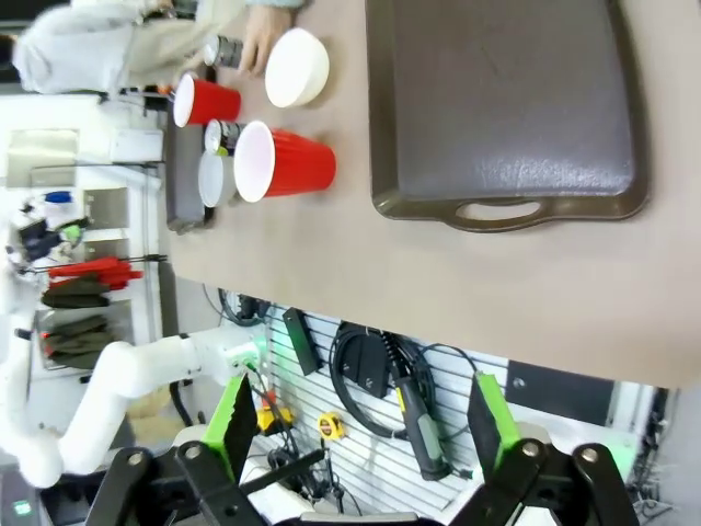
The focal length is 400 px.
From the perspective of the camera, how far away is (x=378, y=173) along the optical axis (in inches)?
16.85

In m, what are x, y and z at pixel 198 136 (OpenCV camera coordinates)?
(-0.358, -0.308, 0.822)

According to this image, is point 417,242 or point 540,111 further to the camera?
point 417,242

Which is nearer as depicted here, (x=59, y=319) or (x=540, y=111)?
(x=540, y=111)

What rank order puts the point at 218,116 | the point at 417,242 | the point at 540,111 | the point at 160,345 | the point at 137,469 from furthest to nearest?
the point at 160,345 > the point at 218,116 > the point at 417,242 > the point at 540,111 > the point at 137,469

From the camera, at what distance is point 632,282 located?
264mm

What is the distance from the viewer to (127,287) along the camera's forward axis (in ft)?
11.44

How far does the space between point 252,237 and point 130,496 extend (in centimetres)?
64.1

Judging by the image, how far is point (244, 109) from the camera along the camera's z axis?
682mm

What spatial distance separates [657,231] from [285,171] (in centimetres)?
38.4

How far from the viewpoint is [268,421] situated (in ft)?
2.93

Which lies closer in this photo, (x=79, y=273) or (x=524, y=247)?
(x=524, y=247)

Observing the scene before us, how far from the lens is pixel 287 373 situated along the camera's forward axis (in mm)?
926

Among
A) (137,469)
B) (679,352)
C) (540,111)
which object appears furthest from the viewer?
(540,111)

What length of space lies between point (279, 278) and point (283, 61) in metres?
0.34

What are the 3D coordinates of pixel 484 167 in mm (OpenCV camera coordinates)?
(122, -99, 354)

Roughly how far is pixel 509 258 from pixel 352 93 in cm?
29.0

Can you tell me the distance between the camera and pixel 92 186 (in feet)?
10.41

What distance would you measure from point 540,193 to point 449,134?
0.372 ft

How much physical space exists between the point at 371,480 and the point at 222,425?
75.2cm

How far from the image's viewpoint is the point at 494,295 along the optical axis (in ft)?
1.19

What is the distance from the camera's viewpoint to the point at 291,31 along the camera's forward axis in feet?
1.55

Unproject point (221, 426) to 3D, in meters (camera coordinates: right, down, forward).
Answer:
(-0.040, 0.046, 0.107)
